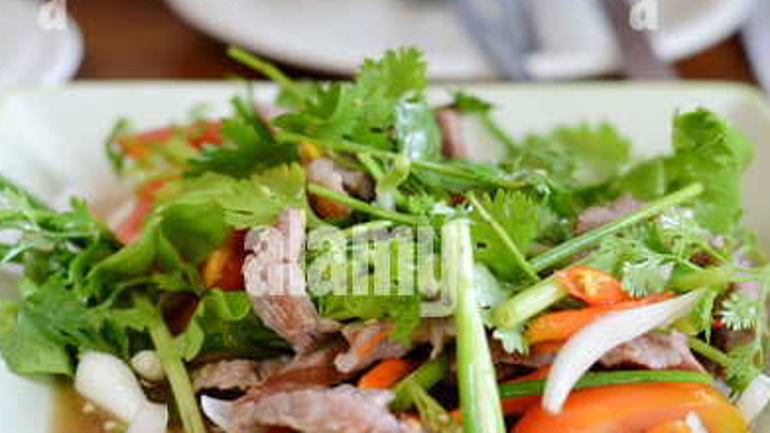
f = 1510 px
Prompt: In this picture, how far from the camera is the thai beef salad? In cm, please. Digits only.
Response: 35.2

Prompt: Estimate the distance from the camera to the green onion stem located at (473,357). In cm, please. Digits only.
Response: 34.2

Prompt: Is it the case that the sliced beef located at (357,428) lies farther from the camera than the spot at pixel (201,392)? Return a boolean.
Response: false

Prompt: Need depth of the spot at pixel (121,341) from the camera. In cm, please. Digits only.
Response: 39.9

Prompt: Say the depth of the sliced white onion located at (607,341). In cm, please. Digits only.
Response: 35.0

